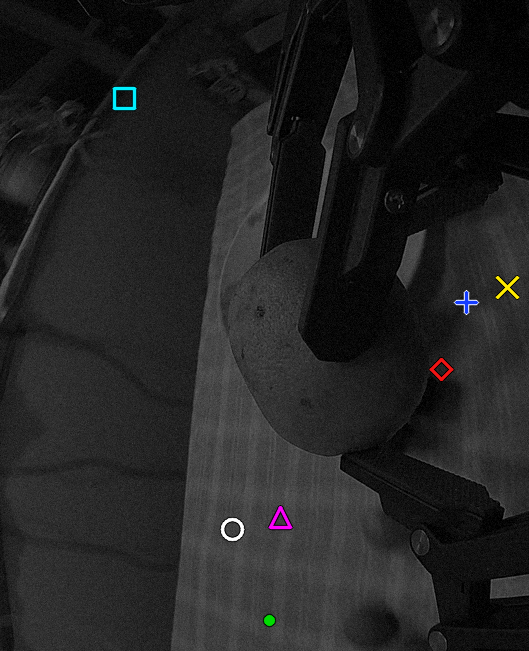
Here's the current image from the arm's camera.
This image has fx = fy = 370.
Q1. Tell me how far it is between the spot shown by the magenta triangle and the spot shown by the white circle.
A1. 4.7cm

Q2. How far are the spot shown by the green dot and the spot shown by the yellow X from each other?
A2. 25.0cm

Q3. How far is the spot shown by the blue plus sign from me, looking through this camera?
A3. 18.6cm

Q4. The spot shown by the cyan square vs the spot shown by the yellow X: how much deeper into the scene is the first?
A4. 43.8cm

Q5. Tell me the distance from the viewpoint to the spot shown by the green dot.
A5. 18.7cm

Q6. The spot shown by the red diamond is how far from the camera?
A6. 18.6cm

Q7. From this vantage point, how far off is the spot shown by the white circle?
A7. 24.1cm

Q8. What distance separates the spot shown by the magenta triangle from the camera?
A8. 22.0cm

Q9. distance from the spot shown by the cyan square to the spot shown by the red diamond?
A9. 74.3cm

